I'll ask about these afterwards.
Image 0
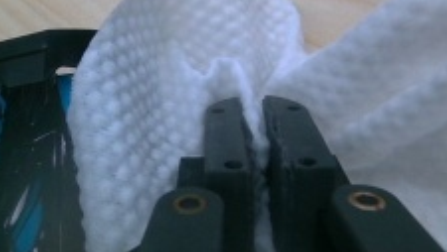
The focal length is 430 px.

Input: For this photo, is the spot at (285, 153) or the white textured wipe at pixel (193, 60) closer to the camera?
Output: the spot at (285, 153)
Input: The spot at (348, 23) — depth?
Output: 13.1 cm
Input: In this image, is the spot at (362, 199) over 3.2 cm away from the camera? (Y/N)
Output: Y
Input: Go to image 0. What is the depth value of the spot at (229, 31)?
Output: 9.6 cm
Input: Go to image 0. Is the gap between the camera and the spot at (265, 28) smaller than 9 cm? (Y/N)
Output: N
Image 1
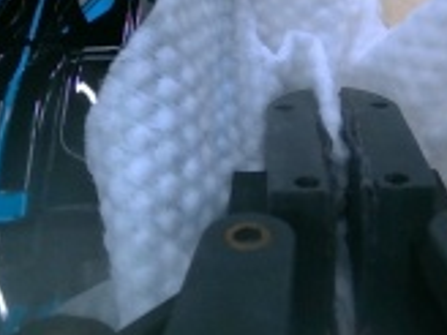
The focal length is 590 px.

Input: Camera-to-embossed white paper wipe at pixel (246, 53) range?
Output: 9.0 cm
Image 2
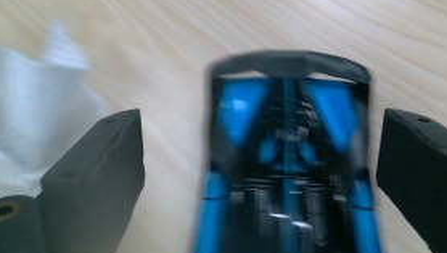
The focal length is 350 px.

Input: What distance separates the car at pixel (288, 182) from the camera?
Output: 12.2 cm
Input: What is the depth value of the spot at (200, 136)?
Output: 16.8 cm
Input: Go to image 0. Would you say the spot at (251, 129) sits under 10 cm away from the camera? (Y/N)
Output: Y
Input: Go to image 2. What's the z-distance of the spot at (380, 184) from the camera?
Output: 11.9 cm
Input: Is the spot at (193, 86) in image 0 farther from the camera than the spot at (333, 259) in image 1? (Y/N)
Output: Y
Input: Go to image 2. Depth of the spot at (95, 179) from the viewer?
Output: 7.0 cm
